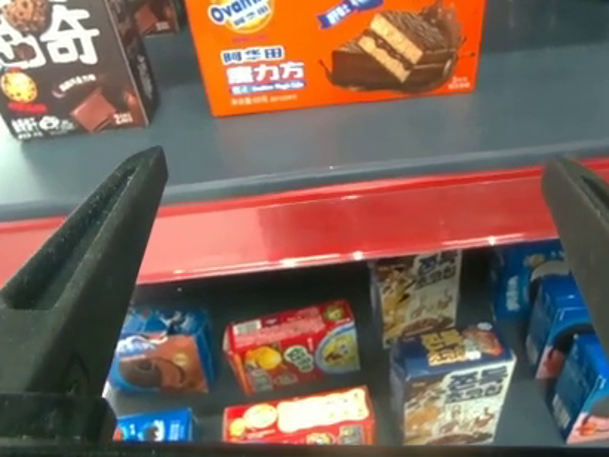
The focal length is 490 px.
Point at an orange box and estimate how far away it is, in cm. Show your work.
Position in the image: (337, 12)
Endpoints: (191, 29), (483, 5)
Size in the image = sqrt((483 - 191)^2 + (29 - 5)^2) = 293 px
Actual size ≈ 17.4 cm
Distance = focal length * actual size / size in the image = 490 * 17.4 / 293 = 29.1 cm
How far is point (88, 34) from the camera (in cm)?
27.8
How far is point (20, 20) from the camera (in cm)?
27.1
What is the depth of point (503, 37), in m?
0.40
